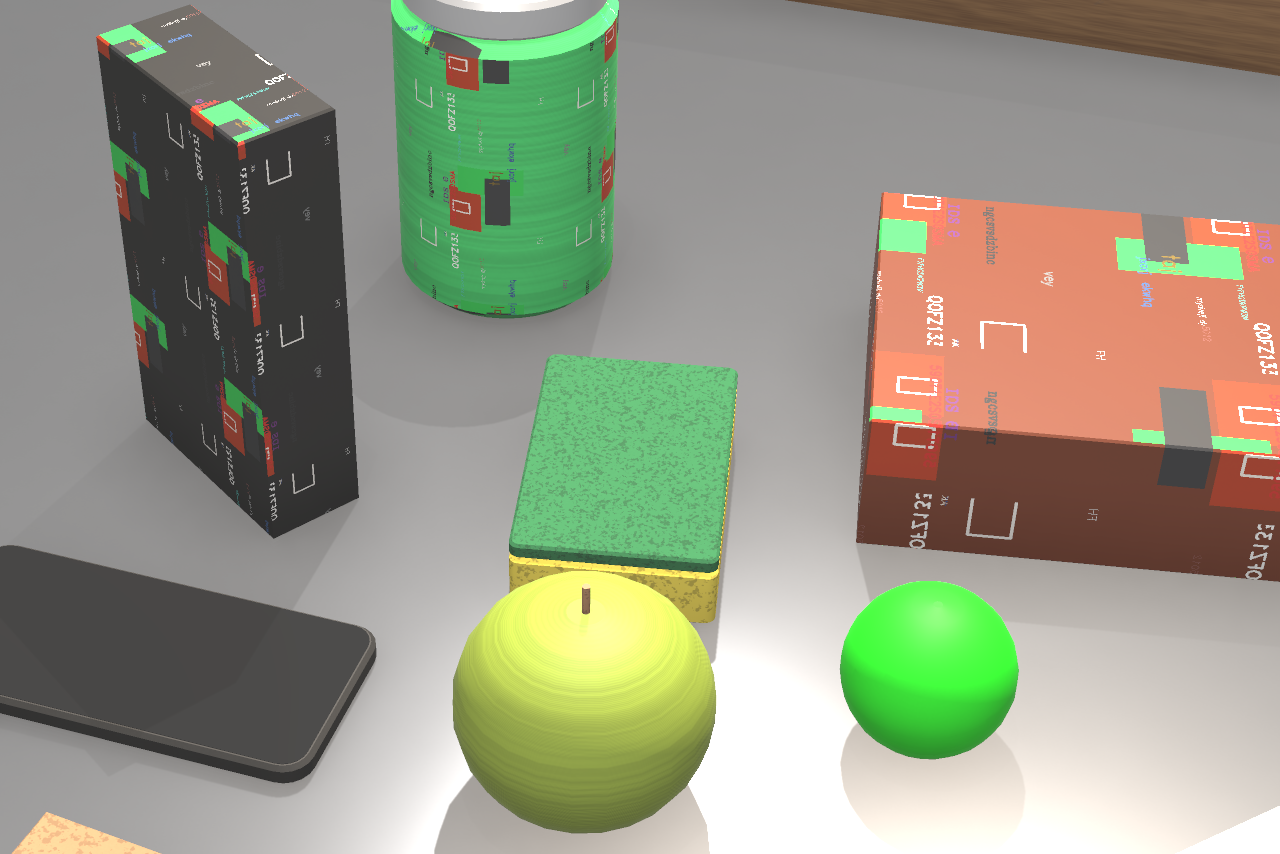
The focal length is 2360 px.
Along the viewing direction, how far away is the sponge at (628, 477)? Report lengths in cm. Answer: Judging by eye, the sponge at (628, 477) is 82.5 centimeters from the camera.
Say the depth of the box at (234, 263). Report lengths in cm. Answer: The photo places the box at (234, 263) at a depth of 77.3 centimeters.
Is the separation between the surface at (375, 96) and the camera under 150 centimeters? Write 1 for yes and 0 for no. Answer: 1
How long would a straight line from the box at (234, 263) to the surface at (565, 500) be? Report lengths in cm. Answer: The box at (234, 263) and the surface at (565, 500) sit about 13.9 centimeters from each other.
